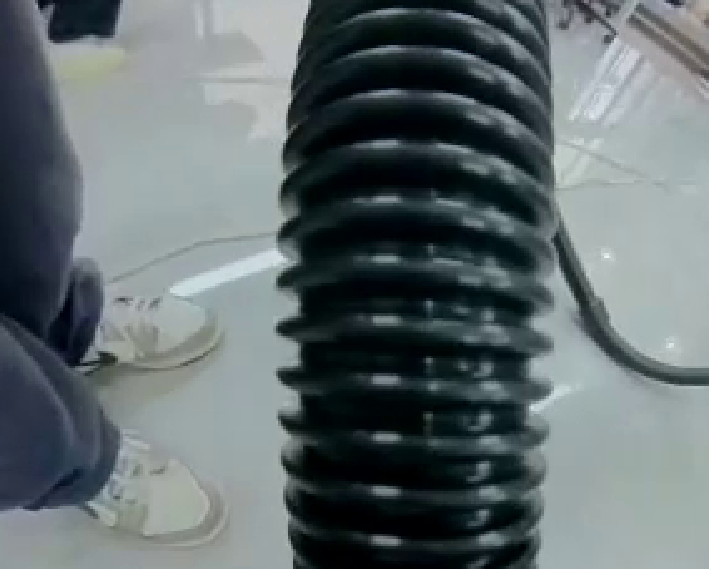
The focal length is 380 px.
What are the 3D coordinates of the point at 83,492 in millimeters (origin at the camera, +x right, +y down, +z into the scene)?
(-281, 183, 311)

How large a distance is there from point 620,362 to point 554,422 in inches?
7.45

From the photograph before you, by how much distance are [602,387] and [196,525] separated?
607 millimetres

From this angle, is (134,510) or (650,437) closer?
(134,510)

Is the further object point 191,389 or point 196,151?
point 196,151

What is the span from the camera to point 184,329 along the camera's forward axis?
1.540ft

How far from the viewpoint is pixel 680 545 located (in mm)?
352

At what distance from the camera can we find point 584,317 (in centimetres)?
56.6

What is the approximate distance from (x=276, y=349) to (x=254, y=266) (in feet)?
0.47

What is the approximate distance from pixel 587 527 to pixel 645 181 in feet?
3.28

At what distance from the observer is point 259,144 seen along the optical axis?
0.75 metres

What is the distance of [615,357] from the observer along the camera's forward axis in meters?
0.53

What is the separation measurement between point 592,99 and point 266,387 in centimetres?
146.5

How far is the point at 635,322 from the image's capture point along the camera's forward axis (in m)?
0.60

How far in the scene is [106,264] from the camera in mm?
570

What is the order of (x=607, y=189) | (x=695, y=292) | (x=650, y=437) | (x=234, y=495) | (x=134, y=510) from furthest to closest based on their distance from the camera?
(x=607, y=189), (x=695, y=292), (x=650, y=437), (x=234, y=495), (x=134, y=510)

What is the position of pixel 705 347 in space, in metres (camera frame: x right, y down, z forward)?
(0.737, 0.085, 0.595)

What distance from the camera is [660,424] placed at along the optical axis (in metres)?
0.48

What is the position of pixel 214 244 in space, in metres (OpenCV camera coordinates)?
(-0.215, -0.066, 0.602)

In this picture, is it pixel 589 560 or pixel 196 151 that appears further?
pixel 196 151

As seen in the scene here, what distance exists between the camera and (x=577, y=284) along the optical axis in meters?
0.59

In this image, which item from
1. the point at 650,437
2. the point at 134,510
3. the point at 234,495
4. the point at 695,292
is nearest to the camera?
the point at 134,510

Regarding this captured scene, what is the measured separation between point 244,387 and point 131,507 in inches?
7.63
